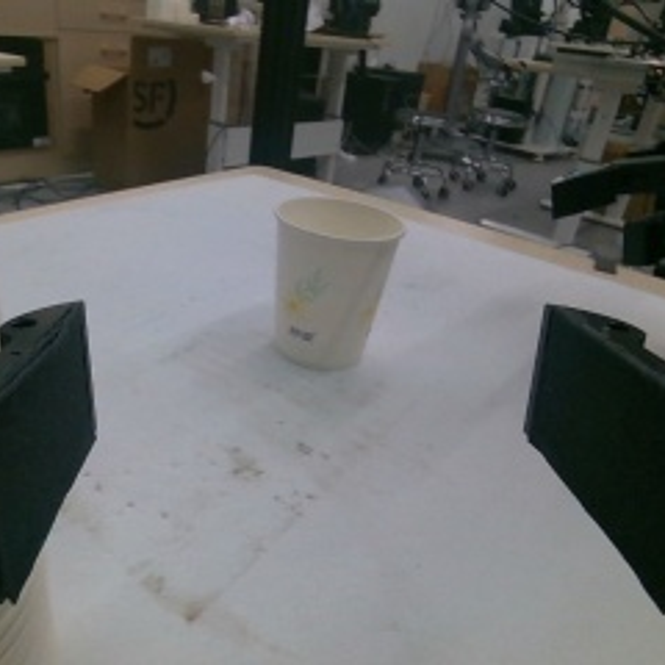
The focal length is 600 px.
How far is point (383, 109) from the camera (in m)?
3.985
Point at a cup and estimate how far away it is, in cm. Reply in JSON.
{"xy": [325, 331], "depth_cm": 32.2}
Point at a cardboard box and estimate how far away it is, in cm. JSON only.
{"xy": [148, 101], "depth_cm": 250.5}
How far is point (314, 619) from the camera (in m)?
0.199
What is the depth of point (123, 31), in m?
2.770
